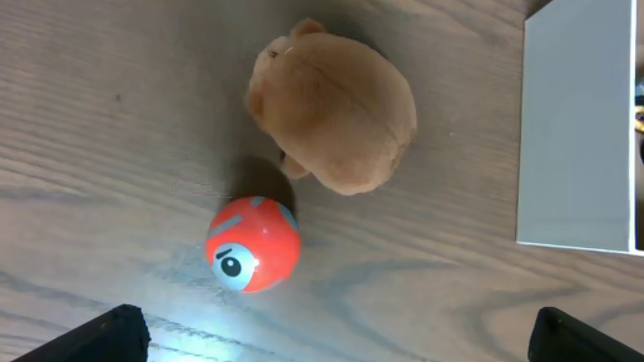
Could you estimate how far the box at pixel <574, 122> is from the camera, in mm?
roughly 267 millimetres
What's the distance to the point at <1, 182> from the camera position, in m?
roughly 0.266 metres
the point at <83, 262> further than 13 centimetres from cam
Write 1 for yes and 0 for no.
1
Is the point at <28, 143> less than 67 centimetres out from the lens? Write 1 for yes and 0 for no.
1
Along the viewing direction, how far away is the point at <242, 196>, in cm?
roughly 28.8 centimetres
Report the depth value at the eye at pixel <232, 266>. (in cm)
roughly 23.1 centimetres
